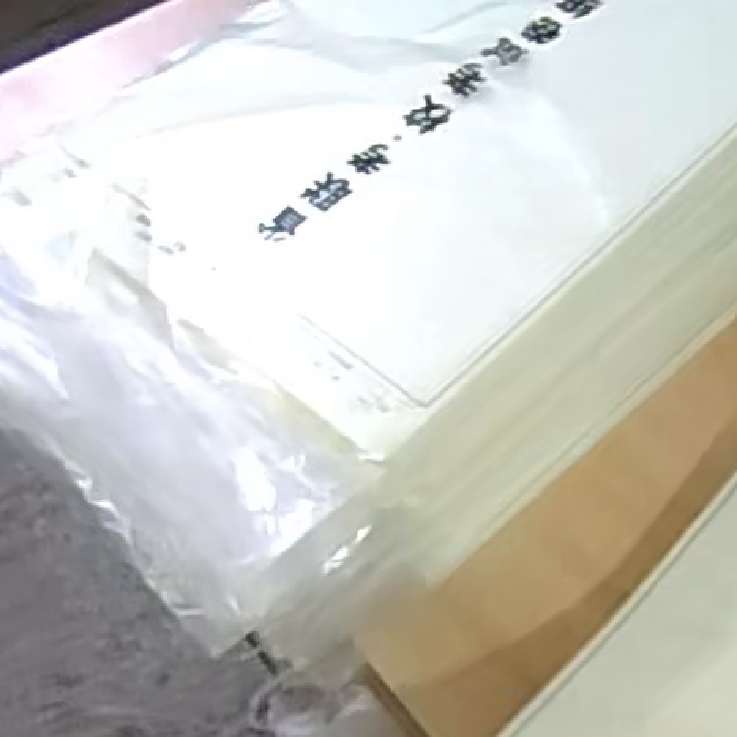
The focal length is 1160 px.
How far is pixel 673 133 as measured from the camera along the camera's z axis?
0.548 meters

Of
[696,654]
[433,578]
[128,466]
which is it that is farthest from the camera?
[433,578]

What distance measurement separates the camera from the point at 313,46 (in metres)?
0.630

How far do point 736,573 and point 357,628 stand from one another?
194mm

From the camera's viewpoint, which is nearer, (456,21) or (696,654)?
(696,654)

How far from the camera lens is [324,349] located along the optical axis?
504mm

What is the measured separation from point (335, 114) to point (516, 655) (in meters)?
0.288

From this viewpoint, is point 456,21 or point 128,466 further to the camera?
point 456,21

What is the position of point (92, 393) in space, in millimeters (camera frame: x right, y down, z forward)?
(-106, 10, 470)

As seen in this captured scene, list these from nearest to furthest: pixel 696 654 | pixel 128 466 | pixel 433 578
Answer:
pixel 128 466
pixel 696 654
pixel 433 578

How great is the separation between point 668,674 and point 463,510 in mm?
132

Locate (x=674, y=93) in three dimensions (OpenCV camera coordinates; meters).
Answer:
(0.153, -0.137, 0.569)

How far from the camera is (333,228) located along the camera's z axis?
55.4 centimetres

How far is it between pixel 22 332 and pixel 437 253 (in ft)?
0.587

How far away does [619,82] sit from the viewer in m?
0.585

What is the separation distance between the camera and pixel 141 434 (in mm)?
461

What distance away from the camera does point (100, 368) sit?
0.475 m

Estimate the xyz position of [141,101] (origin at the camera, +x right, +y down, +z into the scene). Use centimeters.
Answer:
(-11.3, -13.5, 61.3)

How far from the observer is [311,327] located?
511 mm

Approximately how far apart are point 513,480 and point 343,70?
0.232 metres

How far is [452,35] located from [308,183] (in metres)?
0.128

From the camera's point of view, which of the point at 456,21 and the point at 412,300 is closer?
the point at 412,300

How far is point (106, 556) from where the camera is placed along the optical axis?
1.640 metres
